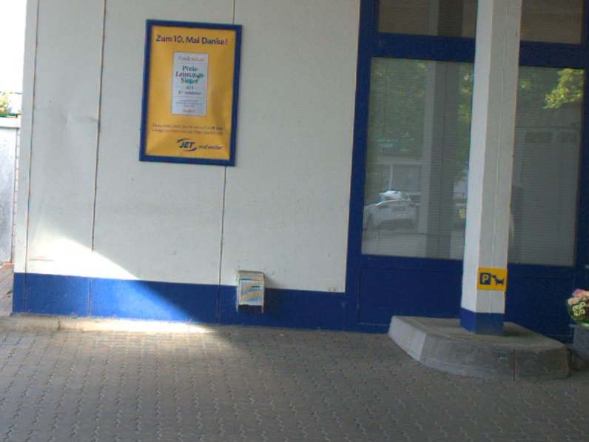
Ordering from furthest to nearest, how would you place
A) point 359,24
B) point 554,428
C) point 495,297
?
point 359,24
point 495,297
point 554,428

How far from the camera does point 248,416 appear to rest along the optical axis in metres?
6.80

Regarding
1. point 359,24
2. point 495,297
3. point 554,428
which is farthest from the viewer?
point 359,24

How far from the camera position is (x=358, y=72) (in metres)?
9.37

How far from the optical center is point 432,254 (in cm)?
957

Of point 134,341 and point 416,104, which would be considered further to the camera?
point 416,104

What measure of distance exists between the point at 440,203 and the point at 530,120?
0.92 metres

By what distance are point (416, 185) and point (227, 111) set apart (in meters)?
1.58

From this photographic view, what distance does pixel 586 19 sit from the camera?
963 centimetres

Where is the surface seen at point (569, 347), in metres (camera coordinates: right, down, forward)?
(1.81, 0.80, 8.29)

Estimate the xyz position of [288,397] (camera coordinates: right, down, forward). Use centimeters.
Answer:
(-4, 101, 725)

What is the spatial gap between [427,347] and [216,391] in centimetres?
188

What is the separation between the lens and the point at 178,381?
24.6 ft

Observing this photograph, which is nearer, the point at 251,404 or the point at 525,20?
the point at 251,404

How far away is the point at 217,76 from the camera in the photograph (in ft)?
30.1

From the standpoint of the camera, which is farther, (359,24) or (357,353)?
(359,24)

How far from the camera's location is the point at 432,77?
375 inches

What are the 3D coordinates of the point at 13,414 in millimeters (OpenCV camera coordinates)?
(-1557, 1030, 6548)

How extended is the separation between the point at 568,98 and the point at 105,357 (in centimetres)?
418

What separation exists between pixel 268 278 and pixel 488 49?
7.53ft

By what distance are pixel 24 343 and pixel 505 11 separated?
4098 millimetres

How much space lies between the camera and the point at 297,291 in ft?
30.8

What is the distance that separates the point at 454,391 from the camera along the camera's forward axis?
7617 mm
